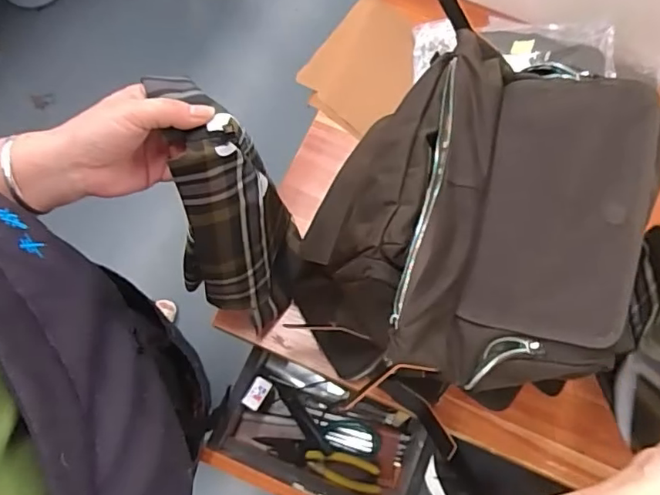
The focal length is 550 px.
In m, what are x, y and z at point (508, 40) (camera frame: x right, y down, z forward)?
(0.245, -0.284, 0.752)

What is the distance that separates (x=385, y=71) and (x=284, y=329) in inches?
16.38

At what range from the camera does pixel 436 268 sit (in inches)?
18.84

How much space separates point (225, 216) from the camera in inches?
18.61

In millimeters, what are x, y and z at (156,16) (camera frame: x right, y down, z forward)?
(-654, -872, 2068)

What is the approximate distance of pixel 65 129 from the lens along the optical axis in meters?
0.382

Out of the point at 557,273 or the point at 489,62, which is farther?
the point at 489,62

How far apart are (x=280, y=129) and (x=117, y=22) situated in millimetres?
756

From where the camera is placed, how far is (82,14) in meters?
2.025

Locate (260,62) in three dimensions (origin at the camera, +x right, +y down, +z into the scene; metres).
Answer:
(-0.287, -0.771, 2.278)

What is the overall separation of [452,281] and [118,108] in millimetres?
299

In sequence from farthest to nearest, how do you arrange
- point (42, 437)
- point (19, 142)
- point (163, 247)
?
point (163, 247)
point (19, 142)
point (42, 437)

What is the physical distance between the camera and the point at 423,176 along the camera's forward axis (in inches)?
20.11

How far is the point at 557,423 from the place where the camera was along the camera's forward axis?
63.8 centimetres

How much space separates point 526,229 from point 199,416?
0.348 m

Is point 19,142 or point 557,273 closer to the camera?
point 19,142

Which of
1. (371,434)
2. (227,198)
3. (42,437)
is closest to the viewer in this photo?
(42,437)

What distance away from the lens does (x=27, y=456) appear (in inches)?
9.35

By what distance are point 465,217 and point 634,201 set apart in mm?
135

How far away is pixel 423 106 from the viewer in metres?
0.548

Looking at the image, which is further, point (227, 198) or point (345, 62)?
point (345, 62)

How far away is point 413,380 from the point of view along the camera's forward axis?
611mm

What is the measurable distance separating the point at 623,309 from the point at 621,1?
490 millimetres
